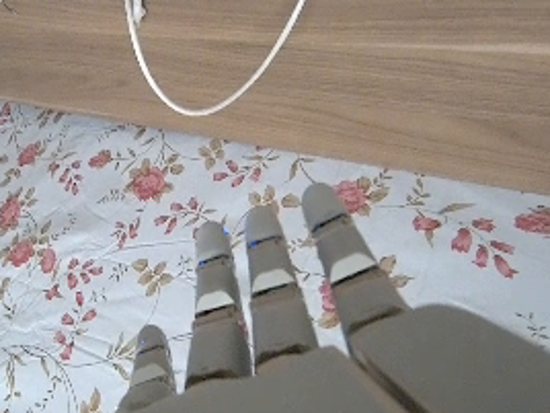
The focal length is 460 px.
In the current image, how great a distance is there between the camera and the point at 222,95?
622 millimetres

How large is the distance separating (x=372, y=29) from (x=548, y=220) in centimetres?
25.8

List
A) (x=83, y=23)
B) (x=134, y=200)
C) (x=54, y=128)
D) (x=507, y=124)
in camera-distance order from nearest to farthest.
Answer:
(x=507, y=124)
(x=83, y=23)
(x=134, y=200)
(x=54, y=128)

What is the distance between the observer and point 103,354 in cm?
55.5

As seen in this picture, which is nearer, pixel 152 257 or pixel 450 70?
pixel 450 70

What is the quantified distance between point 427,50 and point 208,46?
0.23m

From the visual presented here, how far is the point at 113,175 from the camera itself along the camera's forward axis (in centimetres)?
72.5

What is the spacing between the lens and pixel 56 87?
0.74 metres

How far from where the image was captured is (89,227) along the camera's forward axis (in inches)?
26.70

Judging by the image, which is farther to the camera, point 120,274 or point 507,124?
point 120,274

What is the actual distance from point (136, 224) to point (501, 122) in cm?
43.8

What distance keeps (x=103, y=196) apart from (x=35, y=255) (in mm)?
145

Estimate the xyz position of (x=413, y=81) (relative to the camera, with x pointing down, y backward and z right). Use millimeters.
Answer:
(-107, -515, 122)

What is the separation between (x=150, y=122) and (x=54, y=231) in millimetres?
229

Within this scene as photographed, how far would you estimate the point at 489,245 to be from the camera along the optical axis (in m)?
0.55

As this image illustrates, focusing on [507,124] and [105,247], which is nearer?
[507,124]

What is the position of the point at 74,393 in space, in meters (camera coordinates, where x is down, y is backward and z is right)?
(0.222, -0.531, -0.255)

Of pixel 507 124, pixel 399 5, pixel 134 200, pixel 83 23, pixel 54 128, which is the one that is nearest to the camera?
pixel 399 5

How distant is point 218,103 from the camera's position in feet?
2.10

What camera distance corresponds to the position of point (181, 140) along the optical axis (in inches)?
28.72

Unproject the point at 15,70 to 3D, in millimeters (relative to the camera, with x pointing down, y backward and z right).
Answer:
(-227, -747, -456)

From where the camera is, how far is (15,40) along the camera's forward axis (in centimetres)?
67.9

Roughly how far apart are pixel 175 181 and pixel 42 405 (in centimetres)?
35.3
